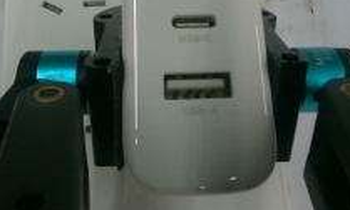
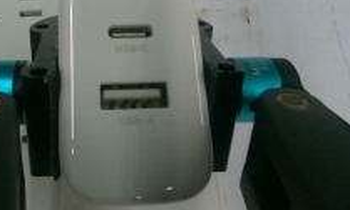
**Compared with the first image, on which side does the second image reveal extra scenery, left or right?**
right

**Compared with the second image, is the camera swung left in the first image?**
yes

